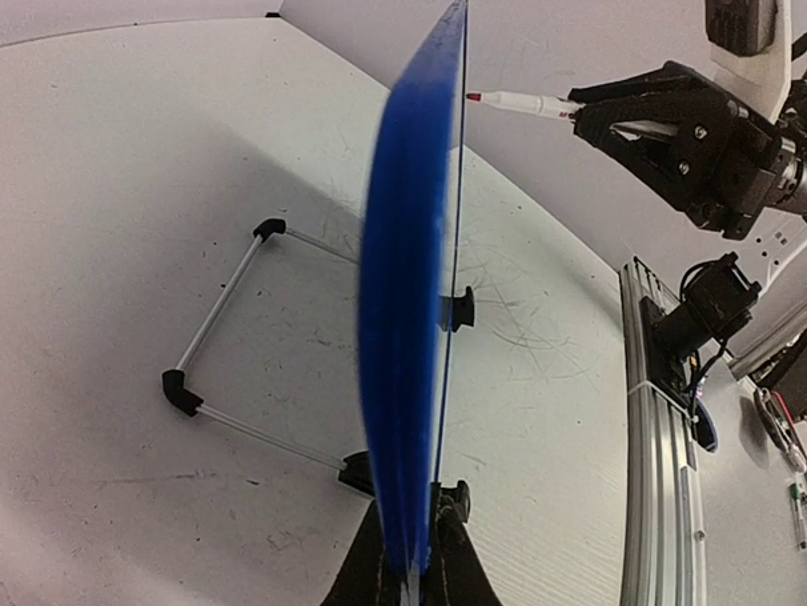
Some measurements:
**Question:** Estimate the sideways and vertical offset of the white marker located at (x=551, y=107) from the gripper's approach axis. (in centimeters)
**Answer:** right 6.2 cm and up 7.7 cm

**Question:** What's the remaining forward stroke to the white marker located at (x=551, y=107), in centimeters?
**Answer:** ~14.6 cm

